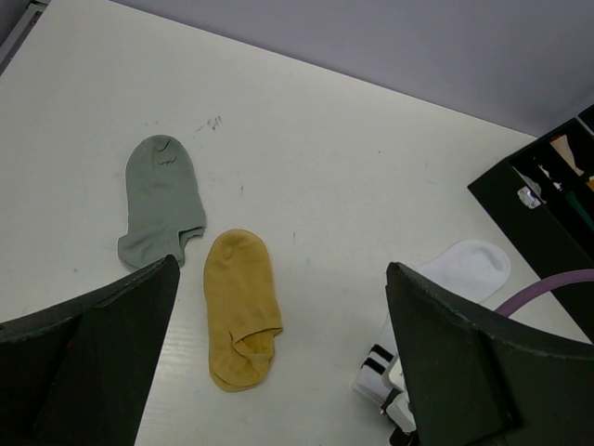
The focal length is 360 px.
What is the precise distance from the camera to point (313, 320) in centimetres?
40.5

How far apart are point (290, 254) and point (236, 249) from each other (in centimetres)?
6.9

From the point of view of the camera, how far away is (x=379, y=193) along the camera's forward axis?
51.1 cm

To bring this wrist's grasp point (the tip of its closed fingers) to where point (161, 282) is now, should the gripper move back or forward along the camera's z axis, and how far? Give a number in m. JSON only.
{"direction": "back", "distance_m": 0.019}

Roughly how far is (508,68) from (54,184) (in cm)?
65.4

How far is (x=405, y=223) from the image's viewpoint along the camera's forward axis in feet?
1.647

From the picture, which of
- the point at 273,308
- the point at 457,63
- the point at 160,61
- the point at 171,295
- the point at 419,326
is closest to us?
the point at 419,326

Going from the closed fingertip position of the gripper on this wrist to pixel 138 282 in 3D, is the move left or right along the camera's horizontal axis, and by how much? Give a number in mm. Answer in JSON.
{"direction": "left", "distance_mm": 43}

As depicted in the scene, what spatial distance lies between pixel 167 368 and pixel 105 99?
330 mm

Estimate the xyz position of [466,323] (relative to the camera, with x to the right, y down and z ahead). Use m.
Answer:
(0.040, 0.023, 0.084)

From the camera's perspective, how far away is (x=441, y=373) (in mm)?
94

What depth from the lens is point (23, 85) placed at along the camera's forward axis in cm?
42.4

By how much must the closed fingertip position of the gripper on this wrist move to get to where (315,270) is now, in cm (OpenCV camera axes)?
(2.9, 3.6, 28.2)

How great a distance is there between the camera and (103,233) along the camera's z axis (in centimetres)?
37.8

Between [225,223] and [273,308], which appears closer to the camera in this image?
[273,308]

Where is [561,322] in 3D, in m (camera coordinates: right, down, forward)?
(0.379, 0.138, 0.511)

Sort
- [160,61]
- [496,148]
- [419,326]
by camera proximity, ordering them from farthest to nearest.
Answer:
[496,148]
[160,61]
[419,326]

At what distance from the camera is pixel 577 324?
1.693 ft

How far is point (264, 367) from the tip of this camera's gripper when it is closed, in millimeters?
239

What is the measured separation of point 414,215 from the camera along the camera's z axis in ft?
1.685

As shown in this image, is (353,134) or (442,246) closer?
(442,246)

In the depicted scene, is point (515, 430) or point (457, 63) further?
point (457, 63)

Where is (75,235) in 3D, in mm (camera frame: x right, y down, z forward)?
(-225, 10, 369)

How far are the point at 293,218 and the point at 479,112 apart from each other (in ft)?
1.420

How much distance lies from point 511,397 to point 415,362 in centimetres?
5.3

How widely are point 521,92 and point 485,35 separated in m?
0.142

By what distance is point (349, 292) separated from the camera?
43.3 centimetres
